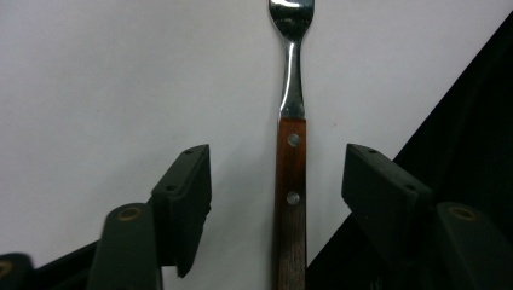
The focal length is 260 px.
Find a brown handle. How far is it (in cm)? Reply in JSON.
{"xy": [290, 151], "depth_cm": 12.1}
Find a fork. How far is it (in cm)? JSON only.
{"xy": [290, 12], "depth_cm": 13.3}
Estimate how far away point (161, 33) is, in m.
0.13
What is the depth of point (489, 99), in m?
0.15
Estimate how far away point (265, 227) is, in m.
0.13
